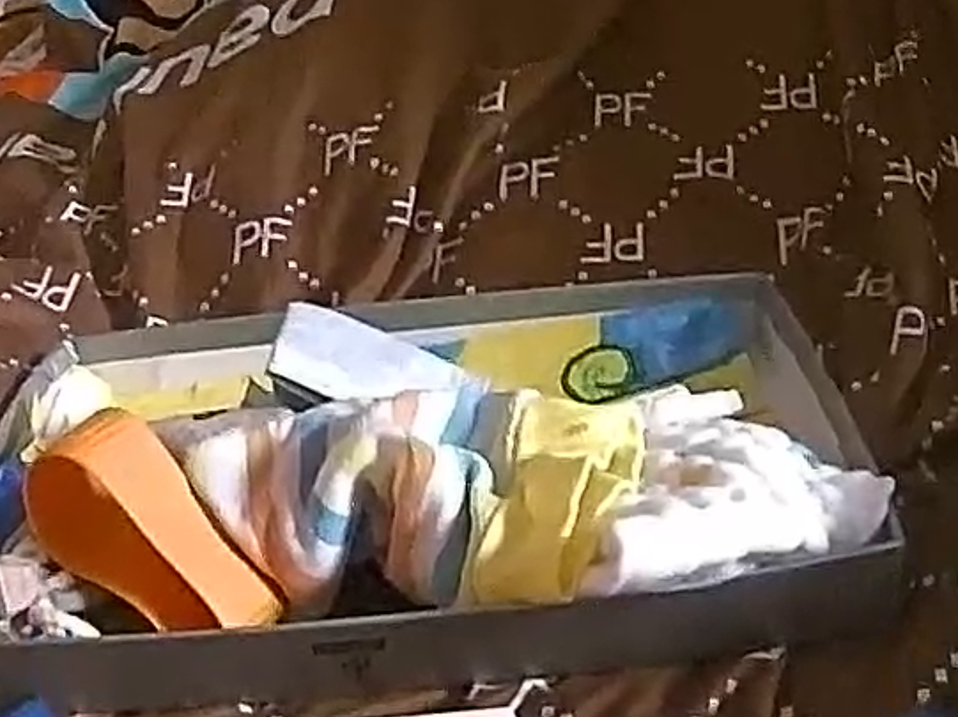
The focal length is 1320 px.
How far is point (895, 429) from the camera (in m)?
0.507
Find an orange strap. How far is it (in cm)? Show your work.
Location: (147, 521)
Opposite edges: (57, 436), (205, 630)
Apparent size = sqrt((205 - 57)^2 + (630 - 436)^2) = 244 px
True size ≈ 8.3 cm
Depth = focal length * true size / apparent size = 1320 * 8.3 / 244 = 44.9 cm
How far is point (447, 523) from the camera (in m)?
0.429
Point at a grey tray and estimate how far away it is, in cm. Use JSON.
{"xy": [392, 655], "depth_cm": 41.8}
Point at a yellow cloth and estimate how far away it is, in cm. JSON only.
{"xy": [555, 501], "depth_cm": 41.8}
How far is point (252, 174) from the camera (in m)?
0.749
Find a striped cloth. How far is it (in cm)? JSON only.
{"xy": [358, 487], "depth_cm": 44.2}
